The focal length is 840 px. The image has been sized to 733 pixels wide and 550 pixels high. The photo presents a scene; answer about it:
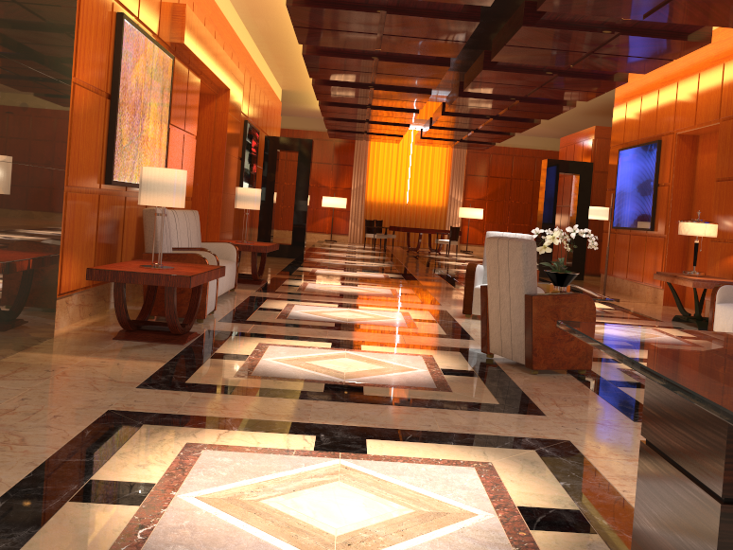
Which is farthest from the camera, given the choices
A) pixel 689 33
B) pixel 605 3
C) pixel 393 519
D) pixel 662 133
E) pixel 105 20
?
pixel 662 133

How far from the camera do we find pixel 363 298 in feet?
34.3

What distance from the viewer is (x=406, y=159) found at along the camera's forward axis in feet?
94.4

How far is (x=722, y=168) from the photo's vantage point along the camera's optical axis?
35.6 feet

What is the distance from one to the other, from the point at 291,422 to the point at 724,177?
28.0 feet

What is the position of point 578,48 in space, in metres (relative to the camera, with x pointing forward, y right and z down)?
(10.13, 2.61, -2.78)

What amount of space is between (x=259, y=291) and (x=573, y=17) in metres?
4.89

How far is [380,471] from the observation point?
3.50m

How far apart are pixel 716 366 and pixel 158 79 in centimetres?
734

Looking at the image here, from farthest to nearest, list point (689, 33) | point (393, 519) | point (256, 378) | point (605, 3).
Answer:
point (689, 33) → point (605, 3) → point (256, 378) → point (393, 519)

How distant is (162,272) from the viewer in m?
5.94

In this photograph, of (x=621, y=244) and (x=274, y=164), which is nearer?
(x=621, y=244)

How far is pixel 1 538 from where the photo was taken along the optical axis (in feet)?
8.51

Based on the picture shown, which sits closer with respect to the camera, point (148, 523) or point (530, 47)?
point (148, 523)

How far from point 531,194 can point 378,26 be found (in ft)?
65.1

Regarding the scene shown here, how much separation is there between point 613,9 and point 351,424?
581 cm

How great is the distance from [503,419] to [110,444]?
6.77 ft

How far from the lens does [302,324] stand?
25.4 feet

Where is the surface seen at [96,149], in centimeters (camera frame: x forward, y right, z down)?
(683, -219, -102)

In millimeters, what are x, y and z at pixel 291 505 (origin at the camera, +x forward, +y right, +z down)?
(3034, -265, 820)

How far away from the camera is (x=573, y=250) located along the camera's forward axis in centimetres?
1755

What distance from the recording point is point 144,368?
17.2ft
